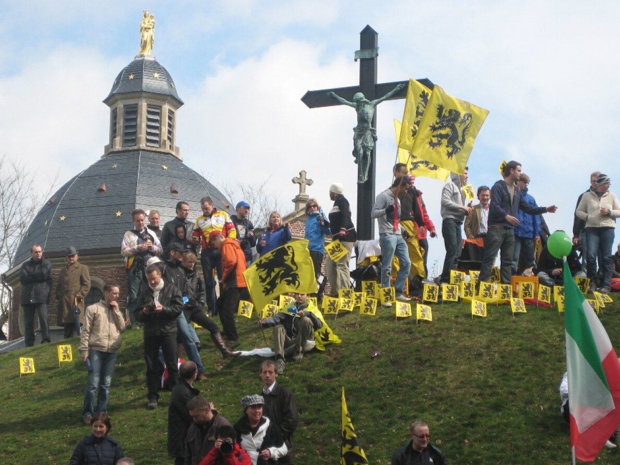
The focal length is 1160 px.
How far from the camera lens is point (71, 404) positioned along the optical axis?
1634cm

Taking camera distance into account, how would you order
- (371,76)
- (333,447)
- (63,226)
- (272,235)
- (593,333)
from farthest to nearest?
(63,226) > (371,76) > (272,235) > (333,447) > (593,333)

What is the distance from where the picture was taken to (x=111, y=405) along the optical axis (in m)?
15.8

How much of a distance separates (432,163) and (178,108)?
50.0 m

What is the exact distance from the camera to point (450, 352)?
15884mm

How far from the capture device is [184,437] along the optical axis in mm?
12491

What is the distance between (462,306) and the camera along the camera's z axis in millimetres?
18111

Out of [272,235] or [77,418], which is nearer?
[77,418]

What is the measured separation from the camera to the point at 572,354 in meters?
11.3

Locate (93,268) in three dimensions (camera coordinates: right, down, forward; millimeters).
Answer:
(-9554, 1592, 50962)

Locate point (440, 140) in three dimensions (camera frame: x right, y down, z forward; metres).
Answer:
(2.19, -1.55, 19.41)

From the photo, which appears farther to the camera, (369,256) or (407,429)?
(369,256)

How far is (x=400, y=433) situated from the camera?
13657 mm

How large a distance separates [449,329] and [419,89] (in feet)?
17.4

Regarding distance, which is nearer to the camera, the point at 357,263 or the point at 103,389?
the point at 103,389

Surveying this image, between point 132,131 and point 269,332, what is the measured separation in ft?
159

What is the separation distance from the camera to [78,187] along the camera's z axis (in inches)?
2247

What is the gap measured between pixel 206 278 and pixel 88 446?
739 cm

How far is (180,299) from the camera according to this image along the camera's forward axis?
15.3m

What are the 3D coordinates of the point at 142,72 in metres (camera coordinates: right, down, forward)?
(-9.74, -9.28, 66.99)

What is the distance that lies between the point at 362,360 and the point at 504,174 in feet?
13.3

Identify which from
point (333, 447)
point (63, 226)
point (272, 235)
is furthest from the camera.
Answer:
point (63, 226)

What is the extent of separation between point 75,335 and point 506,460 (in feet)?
38.1
